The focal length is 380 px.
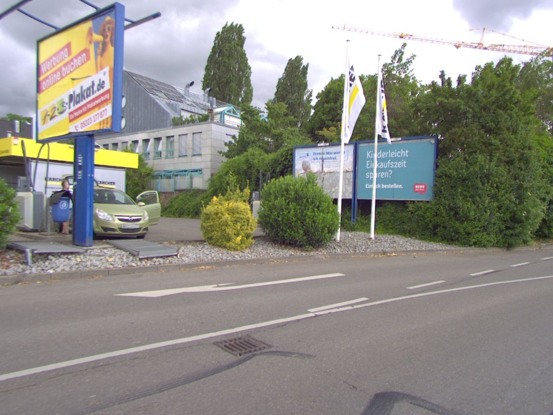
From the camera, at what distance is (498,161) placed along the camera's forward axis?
1583cm

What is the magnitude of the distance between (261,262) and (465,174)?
404 inches

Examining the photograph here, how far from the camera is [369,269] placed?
9507 millimetres

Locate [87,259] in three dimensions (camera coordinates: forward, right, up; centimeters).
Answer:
(785, -392, -104)

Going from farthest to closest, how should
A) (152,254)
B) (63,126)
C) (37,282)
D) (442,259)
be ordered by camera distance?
(442,259) → (63,126) → (152,254) → (37,282)

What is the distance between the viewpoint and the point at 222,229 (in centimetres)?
1037

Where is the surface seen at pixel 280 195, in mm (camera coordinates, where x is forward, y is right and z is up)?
(11820, 119, 358)

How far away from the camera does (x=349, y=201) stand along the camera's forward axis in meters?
20.7

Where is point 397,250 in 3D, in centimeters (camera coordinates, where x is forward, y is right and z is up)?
(1301, 407, -138)

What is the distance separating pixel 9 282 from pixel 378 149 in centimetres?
1585

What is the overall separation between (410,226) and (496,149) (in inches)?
178

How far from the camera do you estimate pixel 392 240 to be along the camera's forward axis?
14.9 meters

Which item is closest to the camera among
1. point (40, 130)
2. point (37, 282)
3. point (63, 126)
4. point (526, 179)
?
point (37, 282)

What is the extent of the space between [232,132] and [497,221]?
2272 centimetres

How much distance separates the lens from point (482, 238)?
15.5 meters

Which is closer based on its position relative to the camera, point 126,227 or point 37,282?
point 37,282

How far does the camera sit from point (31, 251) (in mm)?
7253

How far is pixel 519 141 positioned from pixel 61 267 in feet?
56.4

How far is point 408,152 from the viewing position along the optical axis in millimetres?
17737

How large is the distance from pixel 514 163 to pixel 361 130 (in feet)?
24.4

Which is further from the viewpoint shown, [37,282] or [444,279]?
[444,279]

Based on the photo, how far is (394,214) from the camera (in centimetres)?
1843

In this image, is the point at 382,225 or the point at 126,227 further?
the point at 382,225
